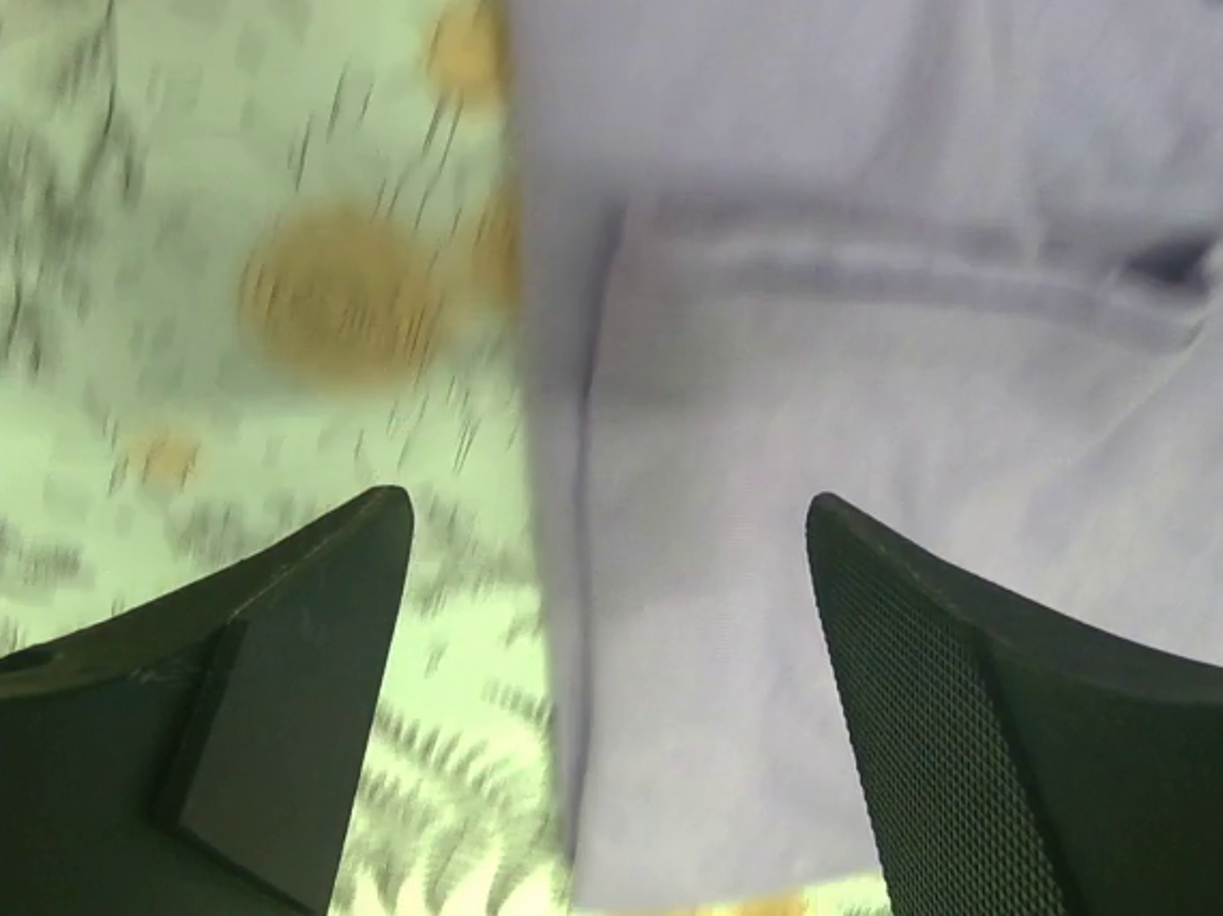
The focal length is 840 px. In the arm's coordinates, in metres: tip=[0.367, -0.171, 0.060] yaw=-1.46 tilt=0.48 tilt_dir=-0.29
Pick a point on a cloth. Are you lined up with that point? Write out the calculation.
Cloth: pixel (1095, 442)
Going straight down, the gripper lands at: (567, 413)
Offset right in the picture ≈ 0.135 m
Offset up in the picture ≈ -0.019 m
Picture right, in the arm's axes = (cos(yaw), sin(yaw)) = (cos(-1.46), sin(-1.46)) = (0.111, -0.994)
Picture up, in the arm's axes = (-sin(yaw), cos(yaw)) = (0.994, 0.111)
Move = offset right × picture right + offset up × picture up = 0.135 × (0.111, -0.994) + (-0.019) × (0.994, 0.111) = (-0.004, -0.136) m
New position = tip + move = (0.367, -0.171) + (-0.004, -0.136) = (0.363, -0.307) m
Distance to move = √((-0.004)² + (-0.136)²) = 0.136 m
Lined up (within 0.02 m)? 0.136 ≥ 0.02, so no
